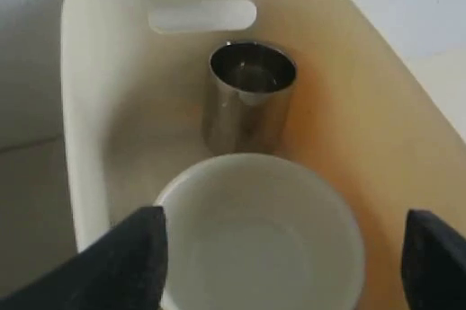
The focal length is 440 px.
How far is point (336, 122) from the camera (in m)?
0.326
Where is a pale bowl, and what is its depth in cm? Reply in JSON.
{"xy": [262, 259], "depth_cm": 27.5}
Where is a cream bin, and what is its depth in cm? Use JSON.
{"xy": [91, 61], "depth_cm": 26.6}
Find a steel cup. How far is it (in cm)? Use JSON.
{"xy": [247, 107], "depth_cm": 31.4}
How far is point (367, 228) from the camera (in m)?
0.296
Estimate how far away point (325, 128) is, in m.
0.340
